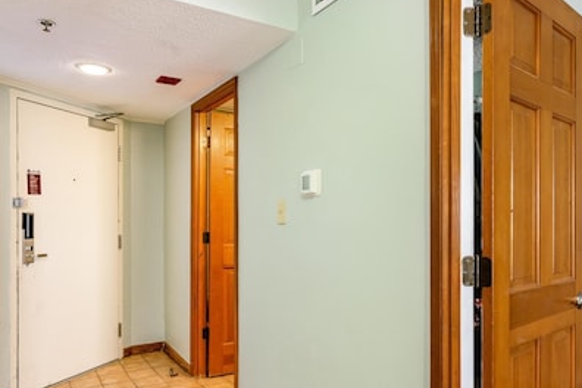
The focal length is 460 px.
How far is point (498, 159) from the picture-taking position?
1.34m

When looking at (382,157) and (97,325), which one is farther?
(97,325)

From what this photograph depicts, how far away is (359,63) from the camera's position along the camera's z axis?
1837 millimetres

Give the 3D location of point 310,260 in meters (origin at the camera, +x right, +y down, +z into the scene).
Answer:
(0.09, 0.32, 2.11)

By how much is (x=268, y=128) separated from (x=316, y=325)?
1.09 metres

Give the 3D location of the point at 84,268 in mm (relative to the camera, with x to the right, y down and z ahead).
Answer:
(-1593, 583, 3563)

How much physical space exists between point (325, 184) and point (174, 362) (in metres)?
2.60

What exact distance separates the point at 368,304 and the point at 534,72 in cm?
100

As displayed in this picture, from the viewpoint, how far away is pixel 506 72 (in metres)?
1.39

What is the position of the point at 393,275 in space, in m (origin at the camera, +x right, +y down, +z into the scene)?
(0.37, 0.29, 1.61)

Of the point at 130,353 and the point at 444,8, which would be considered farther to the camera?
the point at 130,353

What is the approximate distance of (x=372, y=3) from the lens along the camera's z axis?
1.78m

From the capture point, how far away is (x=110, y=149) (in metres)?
3.84

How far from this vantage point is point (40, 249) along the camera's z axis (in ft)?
10.7

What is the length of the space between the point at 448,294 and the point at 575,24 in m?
1.19

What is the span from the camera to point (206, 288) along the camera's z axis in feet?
11.5

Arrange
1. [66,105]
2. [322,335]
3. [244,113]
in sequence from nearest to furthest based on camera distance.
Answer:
[322,335] < [244,113] < [66,105]

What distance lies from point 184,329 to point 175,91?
1.86m

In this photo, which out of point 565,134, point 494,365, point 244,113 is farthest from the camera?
point 244,113

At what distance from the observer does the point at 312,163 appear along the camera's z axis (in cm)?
212

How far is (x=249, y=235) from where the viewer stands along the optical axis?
2.71 m

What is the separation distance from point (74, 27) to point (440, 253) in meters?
1.95

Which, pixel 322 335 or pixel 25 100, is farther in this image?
pixel 25 100
